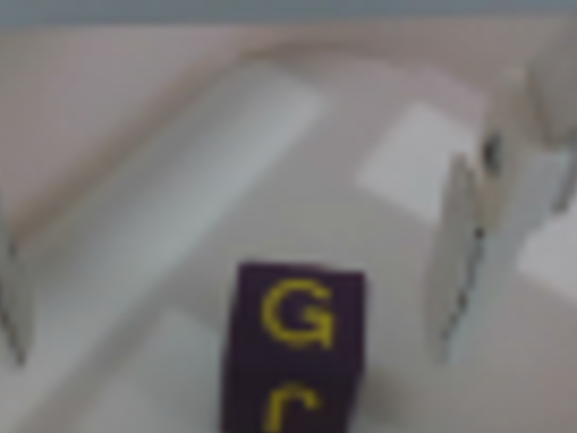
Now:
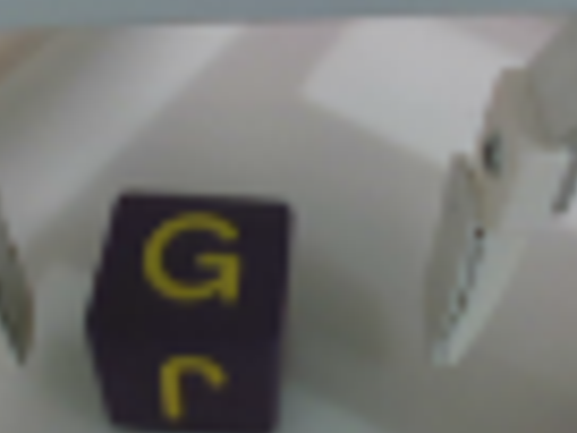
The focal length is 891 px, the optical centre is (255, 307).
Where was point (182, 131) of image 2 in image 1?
[267, 208]
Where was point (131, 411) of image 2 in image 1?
[240, 427]
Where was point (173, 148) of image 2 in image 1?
[261, 221]
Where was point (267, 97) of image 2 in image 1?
[334, 183]
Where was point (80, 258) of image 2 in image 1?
[190, 307]
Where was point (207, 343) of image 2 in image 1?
[310, 376]
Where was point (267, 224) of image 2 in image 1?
[352, 289]
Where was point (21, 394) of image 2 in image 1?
[149, 411]
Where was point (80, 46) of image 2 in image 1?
[184, 135]
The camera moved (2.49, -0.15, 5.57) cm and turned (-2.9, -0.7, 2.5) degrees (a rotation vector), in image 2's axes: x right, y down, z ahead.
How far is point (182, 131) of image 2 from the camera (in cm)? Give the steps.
In image 1: (267, 208)
Lens distortion: small
Without the rotation = (267, 208) rotated by (2.9, 0.7, -2.5) degrees = (273, 161)
Parallax in x = 273 - 182 = 91 px
Pixels from centre = 273 - 255 = 18 px
Depth = (focal length · move right - pixels from centre · move ahead) / parallax = (891 · 2.49 - 18 · 5.57) / 91 = (2218.59 - 100.26) / 91 = 2118.33 / 91 = 23.3 cm
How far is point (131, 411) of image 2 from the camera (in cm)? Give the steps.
In image 1: (240, 427)
Lens distortion: small
Without the rotation = (240, 427) rotated by (2.9, 0.7, -2.5) degrees = (255, 382)
Parallax in x = 255 - 131 = 124 px
Pixels from centre = 255 - 255 = 0 px
Depth = (focal length · move right - pixels from centre · move ahead) / parallax = (891 · 2.49 - 0 · 5.57) / 124 = (2218.59 - 0) / 124 = 2218.59 / 124 = 17.9 cm
